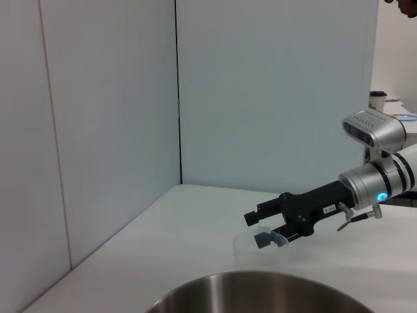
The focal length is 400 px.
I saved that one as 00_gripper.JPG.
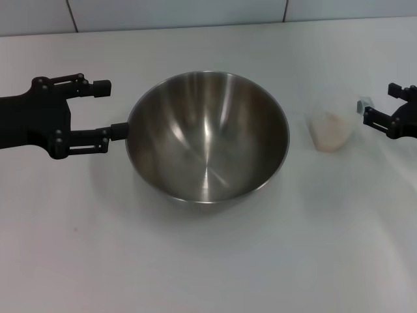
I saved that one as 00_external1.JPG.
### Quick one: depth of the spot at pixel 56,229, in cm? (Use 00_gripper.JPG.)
56.5cm

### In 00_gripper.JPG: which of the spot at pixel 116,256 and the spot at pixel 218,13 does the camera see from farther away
The spot at pixel 218,13

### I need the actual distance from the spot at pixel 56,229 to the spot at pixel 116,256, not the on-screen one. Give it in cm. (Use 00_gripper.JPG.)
11.2cm

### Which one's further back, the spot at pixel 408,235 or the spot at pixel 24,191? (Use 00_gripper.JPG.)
The spot at pixel 408,235

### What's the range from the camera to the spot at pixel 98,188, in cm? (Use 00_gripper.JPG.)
65.3cm

